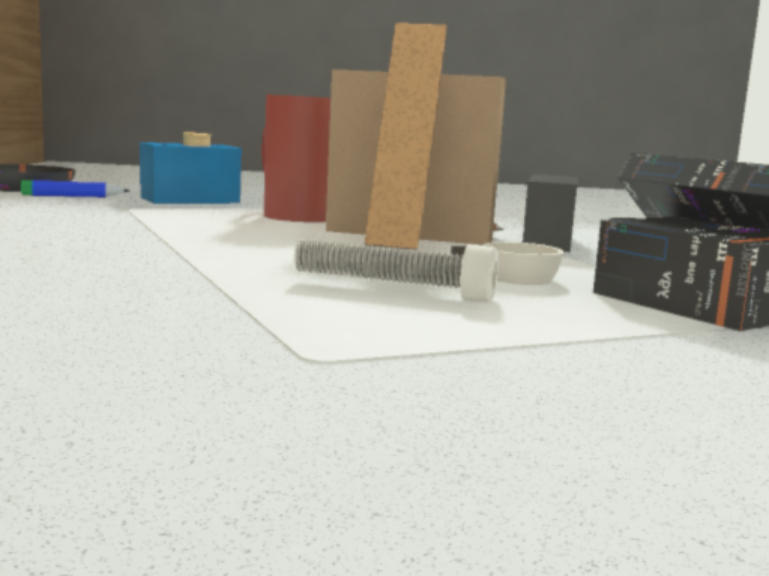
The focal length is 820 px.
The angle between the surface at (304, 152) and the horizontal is 90 degrees.
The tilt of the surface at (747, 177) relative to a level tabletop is 53 degrees.
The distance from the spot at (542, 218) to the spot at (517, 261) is 16.1 cm.
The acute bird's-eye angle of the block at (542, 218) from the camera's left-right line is 77 degrees.
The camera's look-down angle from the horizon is 12 degrees.
